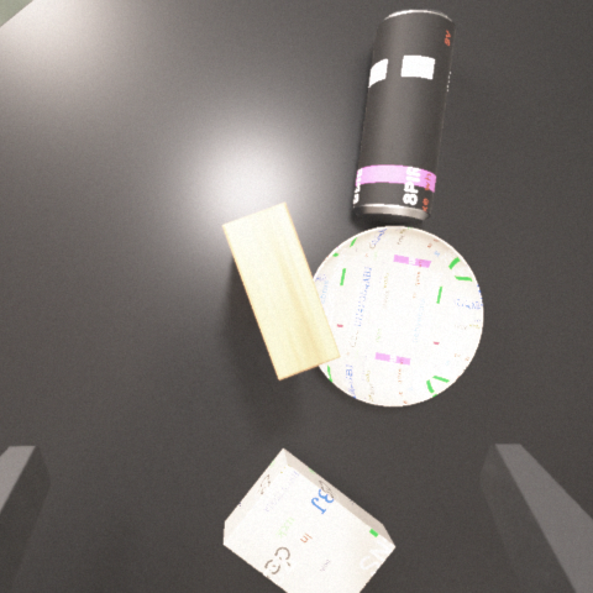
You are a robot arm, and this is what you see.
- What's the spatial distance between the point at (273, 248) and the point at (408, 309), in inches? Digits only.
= 8.6
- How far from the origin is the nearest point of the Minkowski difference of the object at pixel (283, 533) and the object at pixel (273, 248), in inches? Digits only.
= 3.7
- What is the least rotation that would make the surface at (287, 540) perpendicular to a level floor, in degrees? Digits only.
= 90
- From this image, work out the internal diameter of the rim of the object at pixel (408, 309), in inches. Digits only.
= 4.9
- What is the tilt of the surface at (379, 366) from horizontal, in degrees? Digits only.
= 0
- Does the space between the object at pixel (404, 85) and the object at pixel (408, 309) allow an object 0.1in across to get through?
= Yep.
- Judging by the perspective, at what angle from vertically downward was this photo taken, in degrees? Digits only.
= 7
